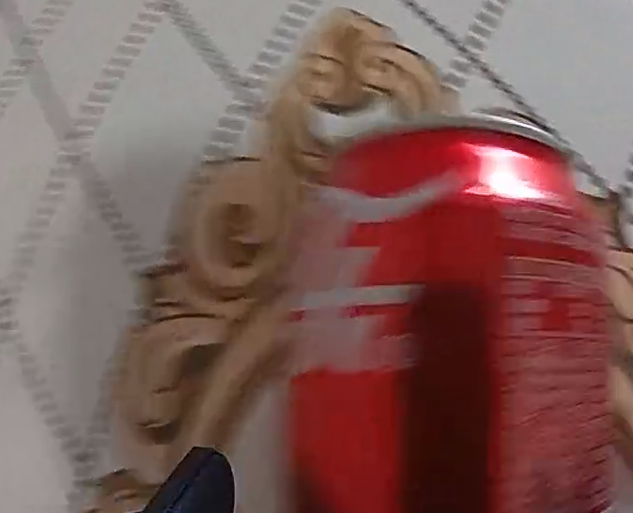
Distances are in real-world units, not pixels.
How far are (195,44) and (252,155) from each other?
50mm

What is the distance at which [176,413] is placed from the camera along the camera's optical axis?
0.16 meters

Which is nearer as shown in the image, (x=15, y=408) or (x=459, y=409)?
(x=459, y=409)

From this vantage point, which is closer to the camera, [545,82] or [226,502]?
[226,502]

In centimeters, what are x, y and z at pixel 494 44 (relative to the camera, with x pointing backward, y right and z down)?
(-15.6, 5.0, -6.4)

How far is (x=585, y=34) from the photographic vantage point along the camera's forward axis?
5.88 inches

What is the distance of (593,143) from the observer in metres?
0.14

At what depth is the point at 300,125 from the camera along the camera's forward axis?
166 mm

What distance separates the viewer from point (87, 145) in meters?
0.19

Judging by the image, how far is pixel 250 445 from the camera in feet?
0.50

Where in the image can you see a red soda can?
(452, 438)

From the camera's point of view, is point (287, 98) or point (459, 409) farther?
point (287, 98)

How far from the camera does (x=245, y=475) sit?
0.493 ft

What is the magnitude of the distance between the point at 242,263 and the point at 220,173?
0.03 m

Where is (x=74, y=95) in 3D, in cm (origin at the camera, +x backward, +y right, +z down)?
(-19.6, -9.3, -5.9)

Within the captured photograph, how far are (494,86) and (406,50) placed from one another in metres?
0.03

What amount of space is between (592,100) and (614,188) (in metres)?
0.03

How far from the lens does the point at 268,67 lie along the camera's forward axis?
0.17 metres
